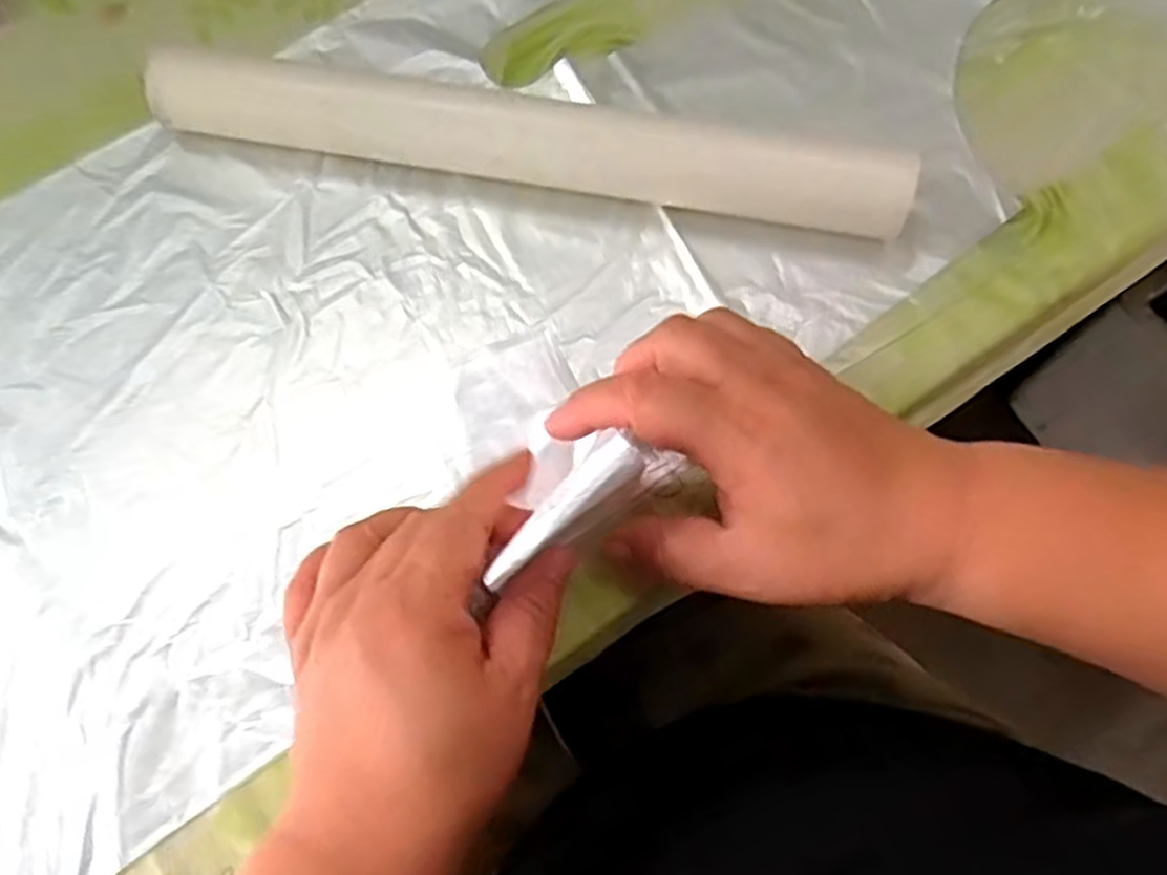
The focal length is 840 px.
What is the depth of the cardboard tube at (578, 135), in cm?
39.4
